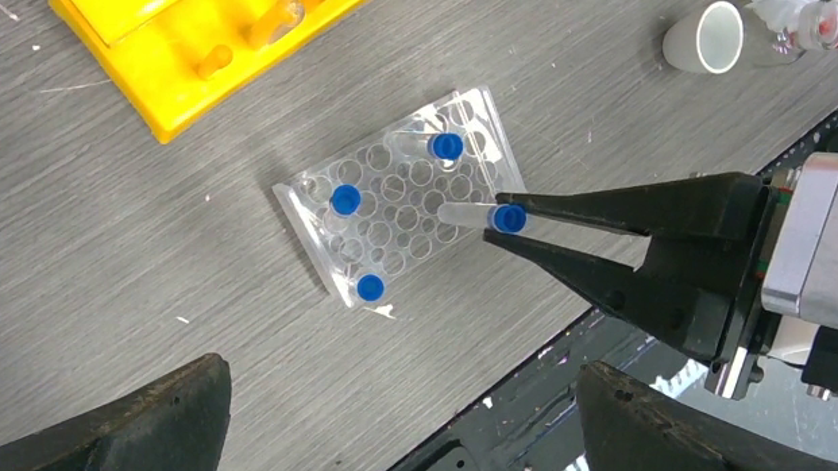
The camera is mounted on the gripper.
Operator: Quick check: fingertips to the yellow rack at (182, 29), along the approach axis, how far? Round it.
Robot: That'd be 0.20 metres.
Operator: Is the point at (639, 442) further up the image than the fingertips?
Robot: No.
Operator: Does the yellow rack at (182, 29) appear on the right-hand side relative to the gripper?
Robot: No
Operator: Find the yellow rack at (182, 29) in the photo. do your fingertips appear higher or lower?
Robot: In the photo, the fingertips appear lower than the yellow rack at (182, 29).
